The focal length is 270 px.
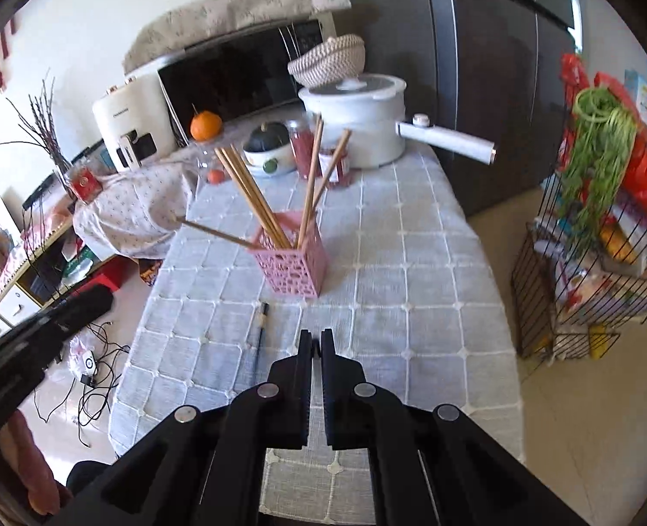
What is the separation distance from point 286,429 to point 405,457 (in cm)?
3.5

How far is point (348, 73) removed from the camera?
451mm

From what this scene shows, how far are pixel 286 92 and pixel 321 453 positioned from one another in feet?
2.700

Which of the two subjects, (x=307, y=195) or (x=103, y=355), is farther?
(x=103, y=355)

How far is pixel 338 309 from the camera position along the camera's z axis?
1.196 feet

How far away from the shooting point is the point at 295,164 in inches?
23.42

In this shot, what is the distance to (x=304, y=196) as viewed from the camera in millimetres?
549

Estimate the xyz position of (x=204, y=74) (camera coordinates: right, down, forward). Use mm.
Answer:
(-309, -503, 517)

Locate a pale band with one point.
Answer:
[261,330]

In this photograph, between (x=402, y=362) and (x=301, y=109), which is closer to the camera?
(x=402, y=362)

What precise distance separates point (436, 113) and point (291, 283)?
0.591m

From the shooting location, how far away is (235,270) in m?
0.448

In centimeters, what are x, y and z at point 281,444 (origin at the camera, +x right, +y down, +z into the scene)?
(-1.2, 5.4, 6.5)

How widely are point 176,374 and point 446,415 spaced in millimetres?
388

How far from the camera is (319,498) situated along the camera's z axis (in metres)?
0.201

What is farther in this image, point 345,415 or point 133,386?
point 133,386

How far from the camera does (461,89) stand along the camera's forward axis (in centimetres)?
46.8

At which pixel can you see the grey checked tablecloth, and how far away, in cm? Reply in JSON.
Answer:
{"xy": [408, 291], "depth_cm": 36.1}

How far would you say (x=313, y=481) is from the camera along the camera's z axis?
215 millimetres
